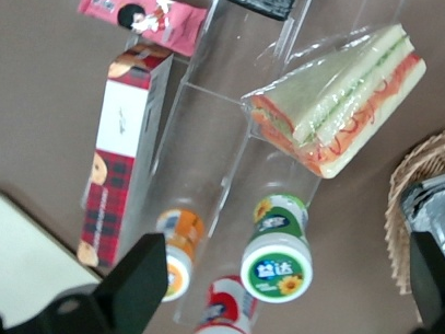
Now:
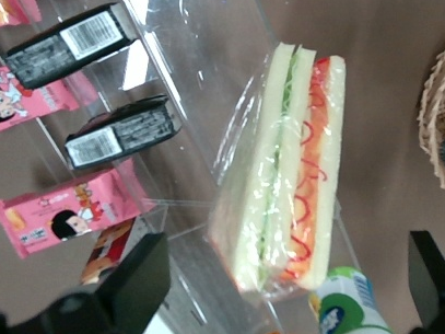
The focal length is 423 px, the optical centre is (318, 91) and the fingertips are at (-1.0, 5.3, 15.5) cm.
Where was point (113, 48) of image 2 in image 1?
out of view
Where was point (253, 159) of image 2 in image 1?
[346, 73]
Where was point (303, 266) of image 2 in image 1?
[330, 156]
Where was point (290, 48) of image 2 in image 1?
[403, 32]
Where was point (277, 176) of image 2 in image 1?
[352, 96]
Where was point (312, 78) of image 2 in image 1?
[403, 61]
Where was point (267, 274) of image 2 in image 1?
[310, 141]
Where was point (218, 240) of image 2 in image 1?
[278, 102]
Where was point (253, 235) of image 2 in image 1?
[320, 114]
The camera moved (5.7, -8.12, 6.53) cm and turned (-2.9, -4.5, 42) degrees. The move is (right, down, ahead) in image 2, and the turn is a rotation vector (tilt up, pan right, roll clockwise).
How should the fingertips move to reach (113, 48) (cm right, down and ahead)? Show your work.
In image 1: out of view, so can't triangulate
Depth by eye: about 27.1 cm
Right of the camera: about -13.3 cm
Down from the camera: about -2.8 cm
Offset = (right, down, depth) - fingertips = (-13.3, -2.8, 27.1) - (-1.0, 5.3, 15.5) = (-12.3, -8.1, 11.6) cm
If I closed now, would that point be between the fingertips? no
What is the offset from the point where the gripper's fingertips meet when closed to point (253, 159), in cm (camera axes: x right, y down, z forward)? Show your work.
In image 1: (346, 73)
Lens distortion: small
With the camera's turn undone = (346, 73) rotated by (2.9, 4.5, -42) degrees = (350, 27)
Parallax in y = 27 - 159 = -132 px
Pixels from centre = 27 - 91 = -64 px
Depth = (focal length * move down - pixels from centre * move ahead) / parallax = (423 * (-8.12) - (-64) * 6.53) / (-132) = (-3434.76 - (-417.92)) / (-132) = -3016.84 / (-132) = 22.9 cm
Right of the camera = (x - centre x) * depth / focal length = (253 - 318) * 22.9 / 423 = -3.5 cm
Down from the camera = (y - centre y) * depth / focal length = (159 - 91) * 22.9 / 423 = 3.7 cm
Offset = (right, down, depth) - fingertips = (-3.5, 3.7, 22.9) - (-1.0, 5.3, 15.5) = (-2.5, -1.6, 7.4) cm
If I closed now, would that point be between the fingertips? no
